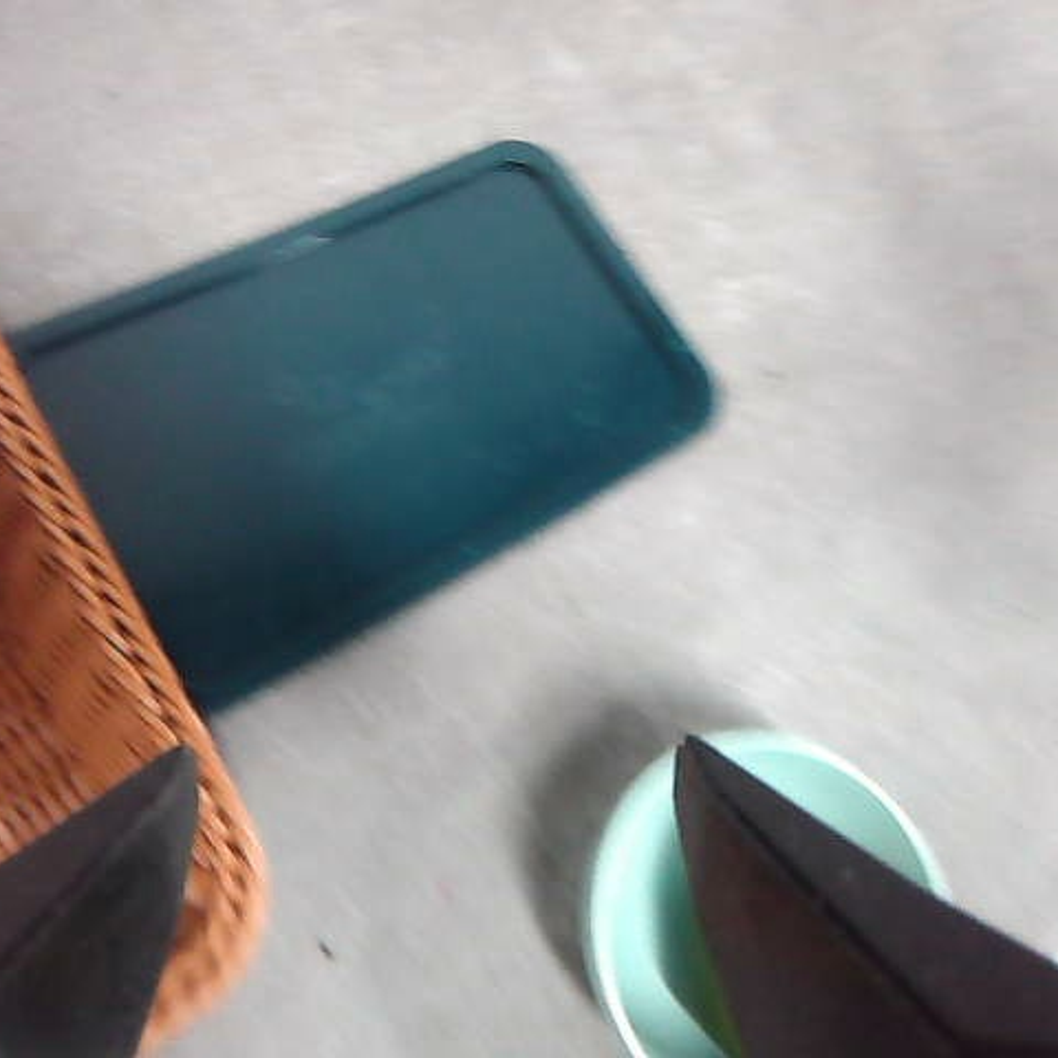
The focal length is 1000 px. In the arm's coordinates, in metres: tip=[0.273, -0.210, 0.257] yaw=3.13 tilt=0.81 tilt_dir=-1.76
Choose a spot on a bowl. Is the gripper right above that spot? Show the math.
Bowl: pixel (642, 884)
Where the gripper would land: (318, 912)
Offset right in the picture ~ 0.115 m
Offset up in the picture ~ 0.010 m
Picture right, in the arm's axes = (cos(yaw), sin(yaw)) = (cos(3.13), sin(3.13)) = (-1.000, 0.012)
Picture up, in the arm's axes = (-sin(yaw), cos(yaw)) = (-0.012, -1.000)
Move = offset right * picture right + offset up * picture up = 0.115 * (-1.000, 0.012) + 0.010 * (-0.012, -1.000) = (-0.115, -0.009) m
Goal = tip + move = (0.273, -0.210) + (-0.115, -0.009) = (0.158, -0.219) m
Length of the move = sqrt((-0.115)**2 + (-0.009)**2) = 0.115 m
Lined up (within 0.02 m)? 0.115 >= 0.02, so no
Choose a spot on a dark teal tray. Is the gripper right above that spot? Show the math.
Dark teal tray: pixel (358, 417)
Where the gripper would land: (318, 912)
Offset right in the picture ~ 0.007 m
Offset up in the picture ~ 0.183 m
Picture right, in the arm's axes = (cos(yaw), sin(yaw)) = (cos(3.13), sin(3.13)) = (-1.000, 0.012)
Picture up, in the arm's axes = (-sin(yaw), cos(yaw)) = (-0.012, -1.000)
Move = offset right * picture right + offset up * picture up = 0.007 * (-1.000, 0.012) + 0.183 * (-0.012, -1.000) = (-0.009, -0.183) m
Goal = tip + move = (0.273, -0.210) + (-0.009, -0.183) = (0.264, -0.393) m
Length of the move = sqrt((-0.009)**2 + (-0.183)**2) = 0.183 m
Lined up (within 0.02 m)? 0.183 >= 0.02, so no
